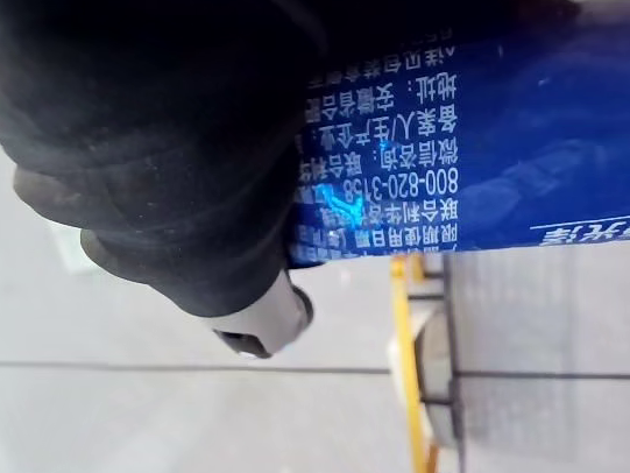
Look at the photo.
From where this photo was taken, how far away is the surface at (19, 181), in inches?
2.6 in
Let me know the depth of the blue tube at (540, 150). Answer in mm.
73 mm
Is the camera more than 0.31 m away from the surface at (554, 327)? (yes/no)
yes
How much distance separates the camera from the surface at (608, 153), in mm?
71 mm
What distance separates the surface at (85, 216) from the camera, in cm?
6.4 cm
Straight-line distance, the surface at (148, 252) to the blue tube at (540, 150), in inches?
3.3 in
